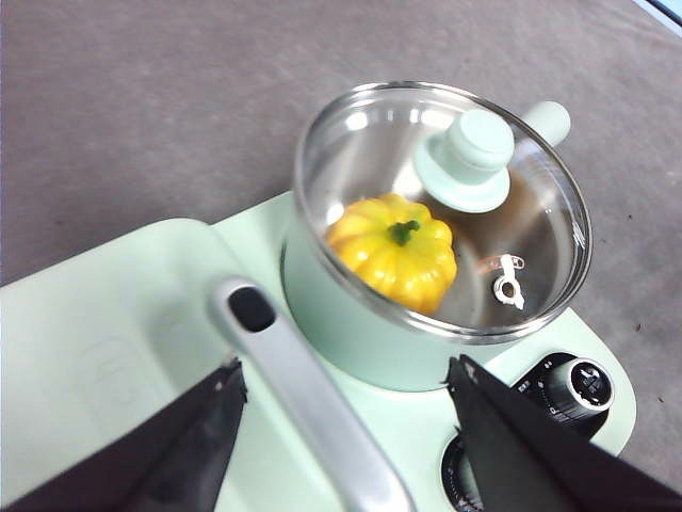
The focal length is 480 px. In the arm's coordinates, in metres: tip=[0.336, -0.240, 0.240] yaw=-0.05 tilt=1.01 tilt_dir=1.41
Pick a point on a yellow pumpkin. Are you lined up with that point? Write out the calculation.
Yellow pumpkin: at (394, 251)
Going straight down, the gripper lands at: (305, 482)
Gap right in the picture ≈ 0.040 m
Gap up in the picture ≈ 0.113 m
Picture right, in the arm's axes = (cos(yaw), sin(yaw)) = (cos(-0.05), sin(-0.05)) = (0.999, -0.050)
Picture up, in the arm's axes = (-sin(yaw), cos(yaw)) = (0.050, 0.999)
Move = gap right × picture right + gap up × picture up = 0.040 × (0.999, -0.050) + 0.113 × (0.050, 0.999) = (0.046, 0.111) m
Target = tip + move = (0.336, -0.240) + (0.046, 0.111) = (0.382, -0.129) m
Distance to move = √(0.046² + 0.111²) = 0.120 m
Lined up (within 0.02 m)? 0.120 ≥ 0.02, so no
